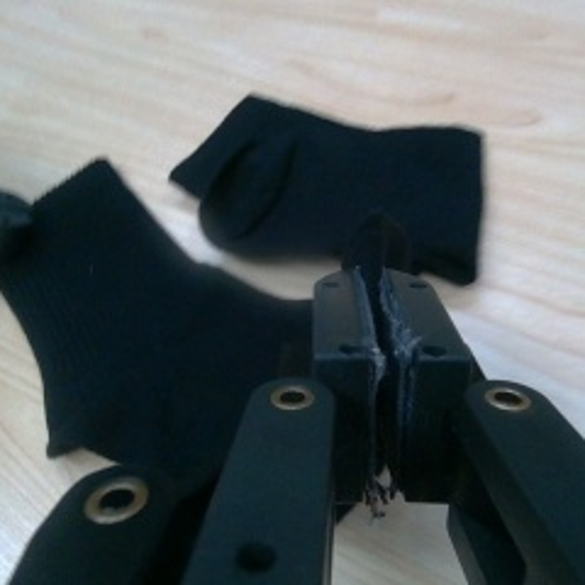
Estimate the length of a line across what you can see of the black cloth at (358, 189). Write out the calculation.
True size ≈ 14.2 cm
Edge pixels: (177, 166), (482, 205)
Apparent size = √((482 - 177)² + (205 - 166)²) = 307 px
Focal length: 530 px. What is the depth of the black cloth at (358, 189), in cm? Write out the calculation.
Depth = focal length × true size / apparent size = 530 × 14.2 / 307 = 24.5 cm
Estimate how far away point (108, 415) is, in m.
0.192
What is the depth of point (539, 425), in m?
0.067
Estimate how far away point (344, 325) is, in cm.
8.9
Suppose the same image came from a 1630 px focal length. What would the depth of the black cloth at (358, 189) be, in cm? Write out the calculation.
Depth = focal length × true size / apparent size = 1630 × 14.2 / 307 = 75.4 cm
